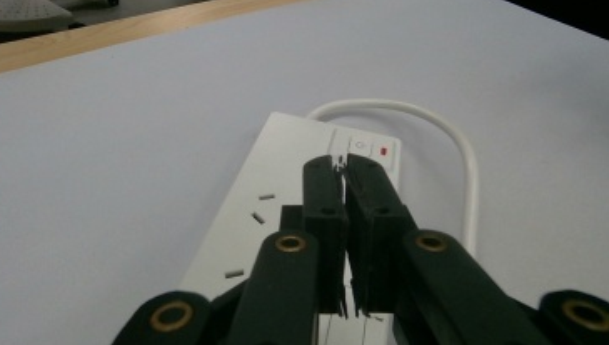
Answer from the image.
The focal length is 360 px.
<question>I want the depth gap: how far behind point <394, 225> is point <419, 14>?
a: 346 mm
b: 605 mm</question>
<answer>a</answer>
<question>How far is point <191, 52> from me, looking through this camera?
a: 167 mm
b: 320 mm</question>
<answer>b</answer>
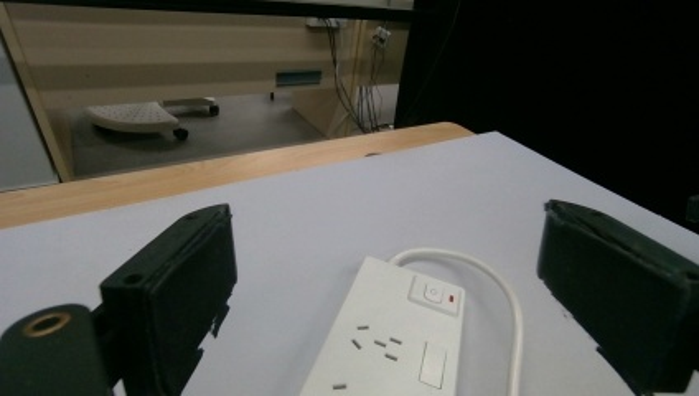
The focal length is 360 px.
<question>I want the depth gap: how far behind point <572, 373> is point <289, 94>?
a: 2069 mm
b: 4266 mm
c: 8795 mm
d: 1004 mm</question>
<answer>a</answer>
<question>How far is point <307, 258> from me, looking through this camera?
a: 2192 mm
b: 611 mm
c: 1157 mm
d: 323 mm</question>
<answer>d</answer>
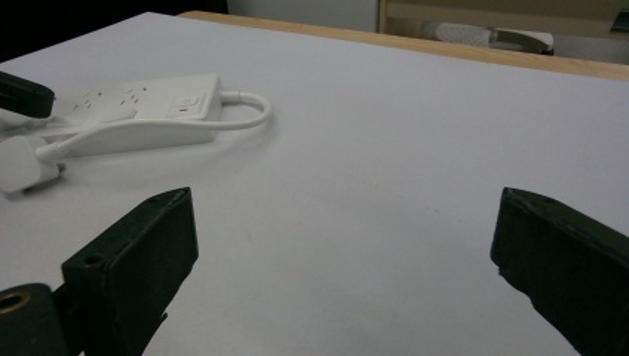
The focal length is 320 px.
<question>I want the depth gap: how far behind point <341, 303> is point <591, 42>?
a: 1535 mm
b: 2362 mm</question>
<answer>a</answer>
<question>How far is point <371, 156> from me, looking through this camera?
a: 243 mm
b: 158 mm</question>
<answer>a</answer>
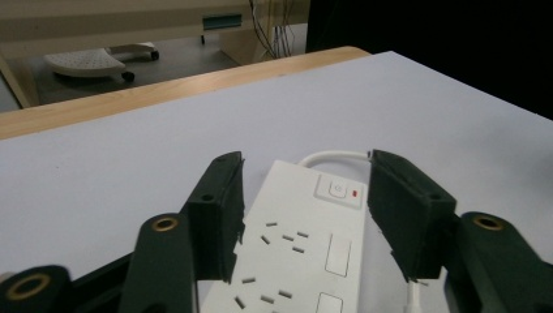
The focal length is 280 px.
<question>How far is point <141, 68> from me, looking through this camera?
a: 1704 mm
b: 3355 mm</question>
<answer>a</answer>
